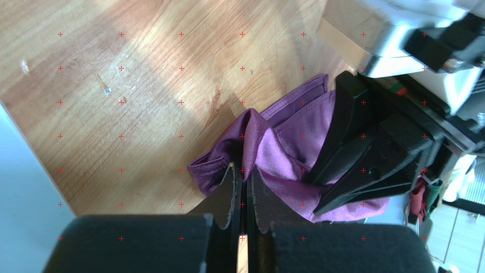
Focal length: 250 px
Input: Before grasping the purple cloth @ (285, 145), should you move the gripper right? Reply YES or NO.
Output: YES
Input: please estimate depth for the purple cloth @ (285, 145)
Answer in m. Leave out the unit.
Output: 0.199
